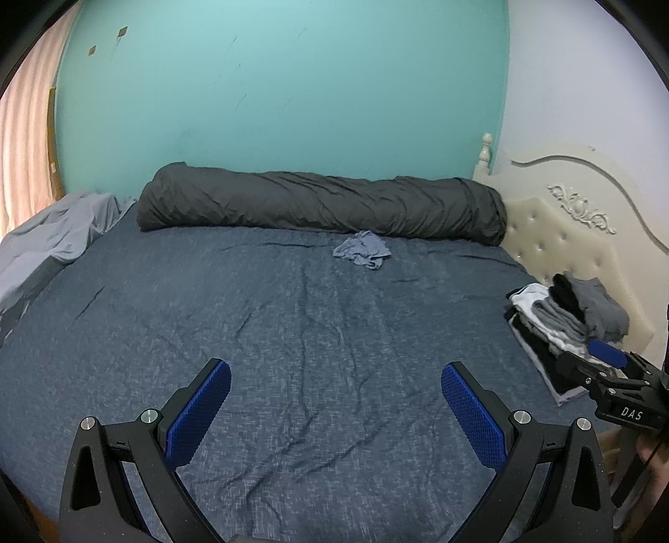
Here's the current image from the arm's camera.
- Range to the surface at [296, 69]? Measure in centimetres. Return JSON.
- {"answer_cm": 89.6}
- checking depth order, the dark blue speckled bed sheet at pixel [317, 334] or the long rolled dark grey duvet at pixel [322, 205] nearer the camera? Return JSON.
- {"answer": "dark blue speckled bed sheet"}
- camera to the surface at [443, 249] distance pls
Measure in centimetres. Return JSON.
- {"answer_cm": 104.3}
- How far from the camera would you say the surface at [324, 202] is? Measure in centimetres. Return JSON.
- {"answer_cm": 102.4}
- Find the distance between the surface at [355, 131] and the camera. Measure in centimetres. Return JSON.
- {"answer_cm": 110.6}
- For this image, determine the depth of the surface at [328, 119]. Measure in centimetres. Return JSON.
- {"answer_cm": 105.9}
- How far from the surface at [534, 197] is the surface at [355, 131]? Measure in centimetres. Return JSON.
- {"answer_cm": 90.8}
